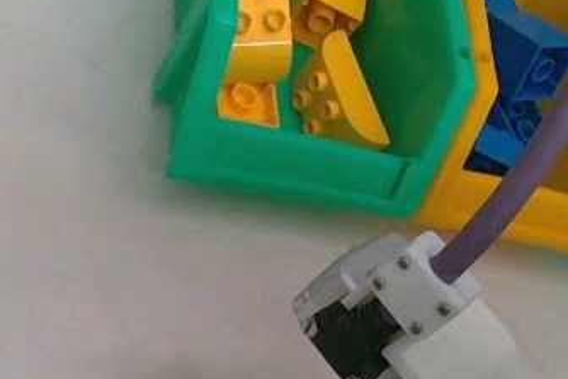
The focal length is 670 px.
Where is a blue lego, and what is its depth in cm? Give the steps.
Position in the image: (534, 51)
Edge pixels: (531, 14), (542, 98)
Span in pixels = √((542 − 531)² + (98 − 14)²) = 85 px
Physical span ≈ 4.5 cm
Distance from the camera = focal length × physical span ÷ span in pixels = 670 × 4.5 ÷ 85 = 35.5 cm
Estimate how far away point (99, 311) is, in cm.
27.3
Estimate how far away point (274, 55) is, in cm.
30.6
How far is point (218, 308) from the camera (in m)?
0.293
